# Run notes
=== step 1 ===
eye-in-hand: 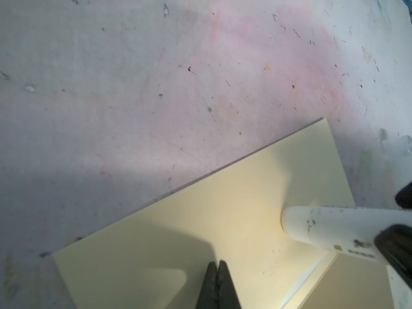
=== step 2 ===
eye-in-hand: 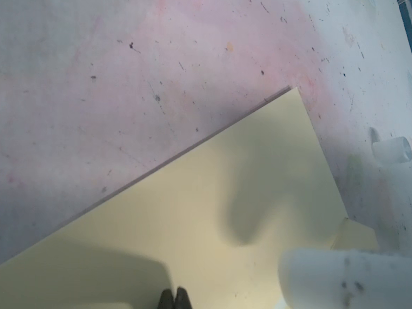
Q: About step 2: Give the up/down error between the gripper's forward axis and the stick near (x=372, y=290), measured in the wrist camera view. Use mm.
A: up 24 millimetres
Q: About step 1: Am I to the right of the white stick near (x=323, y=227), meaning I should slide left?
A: no
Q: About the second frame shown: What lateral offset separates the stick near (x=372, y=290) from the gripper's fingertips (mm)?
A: right 61 millimetres
